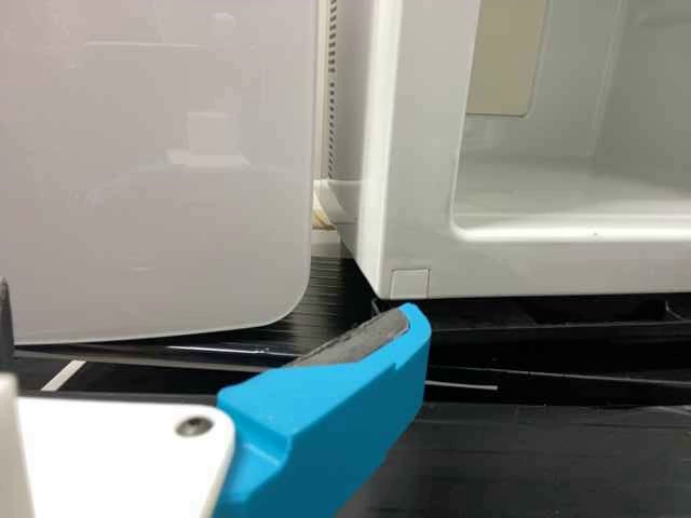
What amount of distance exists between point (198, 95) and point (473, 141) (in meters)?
0.335

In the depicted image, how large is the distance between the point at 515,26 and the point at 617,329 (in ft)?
0.994

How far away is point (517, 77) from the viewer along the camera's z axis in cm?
45.8

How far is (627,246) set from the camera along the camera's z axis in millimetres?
250

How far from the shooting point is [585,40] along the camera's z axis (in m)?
0.451

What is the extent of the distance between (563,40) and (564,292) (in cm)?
30.4

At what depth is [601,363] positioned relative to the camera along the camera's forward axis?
10.56 inches

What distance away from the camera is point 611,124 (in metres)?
0.464

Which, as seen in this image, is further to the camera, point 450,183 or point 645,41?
point 645,41

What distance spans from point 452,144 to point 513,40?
28.6 cm

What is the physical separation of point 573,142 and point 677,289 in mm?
263

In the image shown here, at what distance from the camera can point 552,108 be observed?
0.470m

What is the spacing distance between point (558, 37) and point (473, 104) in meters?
0.093

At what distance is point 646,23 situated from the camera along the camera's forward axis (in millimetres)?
422

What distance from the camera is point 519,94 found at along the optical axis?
46.5 cm

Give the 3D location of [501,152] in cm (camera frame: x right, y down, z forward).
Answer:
(15.6, -10.6, 48.8)

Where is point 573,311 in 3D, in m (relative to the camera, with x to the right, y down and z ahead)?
(0.131, 0.030, 0.279)

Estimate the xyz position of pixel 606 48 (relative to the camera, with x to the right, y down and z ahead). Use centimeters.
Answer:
(24.2, -19.5, 45.3)

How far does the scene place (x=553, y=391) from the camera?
0.256 metres
